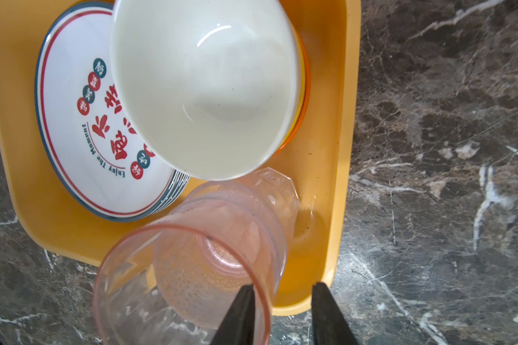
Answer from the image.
Work out how far left or right the top cup is from the claw.
a) left 55mm b) right 55mm
Answer: a) left 55mm
Give the vertical distance between the gripper's pointing direction and the top cup in the hand-mounted camera view.
a) up 79mm b) down 79mm
Answer: a) up 79mm
Would the top cup remain out ahead of the end effector after it moves 200mm forward?
a) Yes b) No
Answer: b) No
